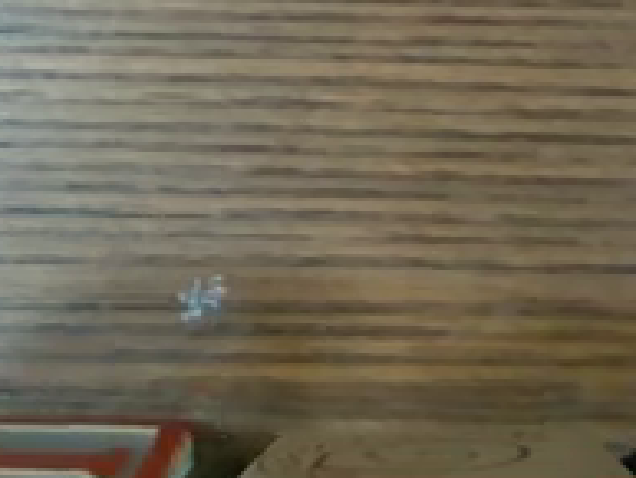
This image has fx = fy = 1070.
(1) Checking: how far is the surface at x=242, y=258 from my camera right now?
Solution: Roughly 0.13 m.
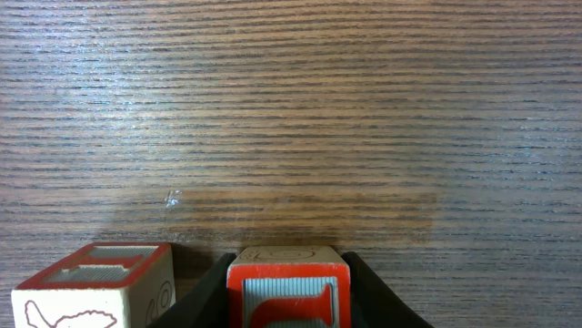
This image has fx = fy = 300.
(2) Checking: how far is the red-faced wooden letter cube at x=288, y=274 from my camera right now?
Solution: Roughly 0.07 m.
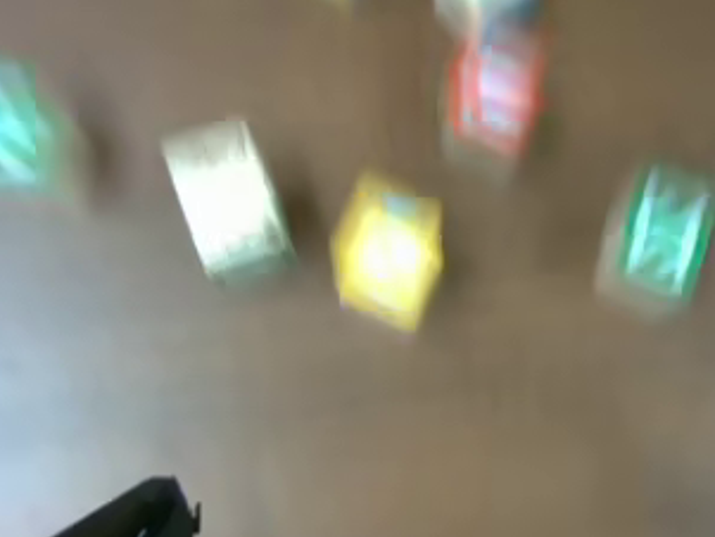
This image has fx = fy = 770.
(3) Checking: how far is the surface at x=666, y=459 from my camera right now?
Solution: Roughly 0.28 m.
